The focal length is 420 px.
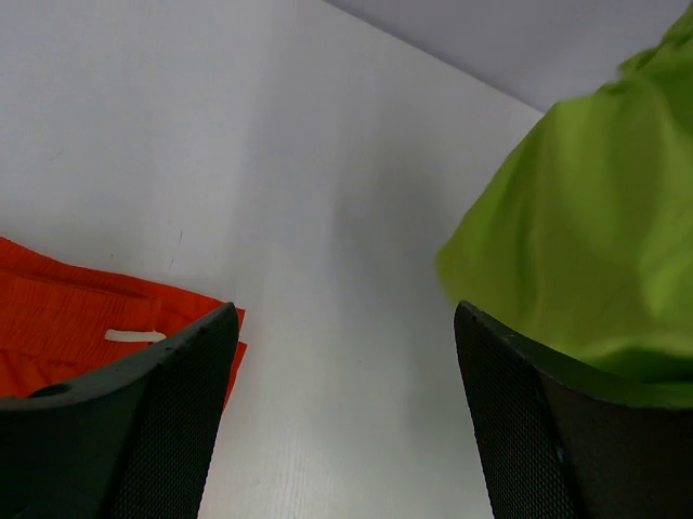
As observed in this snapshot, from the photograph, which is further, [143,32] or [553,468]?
[143,32]

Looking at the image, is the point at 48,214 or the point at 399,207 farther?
the point at 399,207

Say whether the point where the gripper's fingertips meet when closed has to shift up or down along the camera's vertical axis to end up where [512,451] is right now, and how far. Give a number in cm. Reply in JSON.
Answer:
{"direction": "down", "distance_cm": 2.8}

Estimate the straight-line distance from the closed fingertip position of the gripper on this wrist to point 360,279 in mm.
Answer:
286

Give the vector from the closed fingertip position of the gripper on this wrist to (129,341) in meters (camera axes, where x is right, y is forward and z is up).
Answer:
(-0.139, 0.117, -0.037)

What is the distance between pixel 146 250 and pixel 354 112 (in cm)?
29.1

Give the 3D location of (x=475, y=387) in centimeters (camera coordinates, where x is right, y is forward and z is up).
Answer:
(3.7, 12.6, -3.9)

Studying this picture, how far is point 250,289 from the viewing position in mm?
378

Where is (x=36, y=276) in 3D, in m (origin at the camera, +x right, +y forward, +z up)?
(-0.206, 0.272, -0.014)

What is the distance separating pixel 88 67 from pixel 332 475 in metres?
0.418

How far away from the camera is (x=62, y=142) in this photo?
0.344 meters

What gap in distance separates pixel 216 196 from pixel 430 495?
34.5cm

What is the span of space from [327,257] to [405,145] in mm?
199

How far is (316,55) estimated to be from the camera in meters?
0.515

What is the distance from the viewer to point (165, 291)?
33.5cm

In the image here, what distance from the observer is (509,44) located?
0.616 m

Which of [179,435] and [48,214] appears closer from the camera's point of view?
[179,435]

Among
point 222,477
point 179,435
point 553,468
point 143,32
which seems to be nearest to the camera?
point 553,468

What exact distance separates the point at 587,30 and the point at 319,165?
1.444 ft

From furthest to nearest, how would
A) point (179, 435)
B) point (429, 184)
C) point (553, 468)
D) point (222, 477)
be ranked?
1. point (429, 184)
2. point (222, 477)
3. point (179, 435)
4. point (553, 468)

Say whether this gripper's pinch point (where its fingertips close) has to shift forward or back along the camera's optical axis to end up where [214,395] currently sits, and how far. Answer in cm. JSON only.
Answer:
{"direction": "back", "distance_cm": 2.6}

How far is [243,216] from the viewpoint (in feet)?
1.307

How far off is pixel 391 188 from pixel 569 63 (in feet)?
1.249

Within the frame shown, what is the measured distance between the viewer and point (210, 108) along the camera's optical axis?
1.383 feet

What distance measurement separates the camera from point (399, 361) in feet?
1.392

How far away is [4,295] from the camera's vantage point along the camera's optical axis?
260mm

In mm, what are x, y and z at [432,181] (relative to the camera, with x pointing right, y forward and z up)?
(102, 534, 94)
